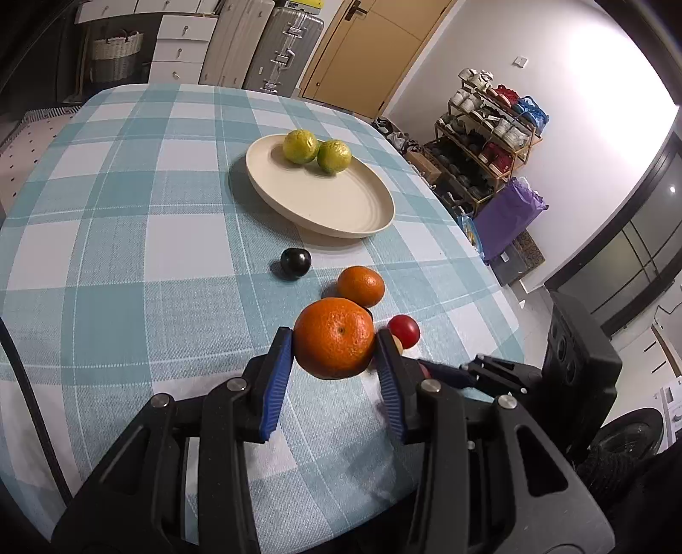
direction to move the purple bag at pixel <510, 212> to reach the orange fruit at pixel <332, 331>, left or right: left
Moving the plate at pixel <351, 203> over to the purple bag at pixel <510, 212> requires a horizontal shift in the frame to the right.
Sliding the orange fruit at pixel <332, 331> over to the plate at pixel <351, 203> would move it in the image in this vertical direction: up.
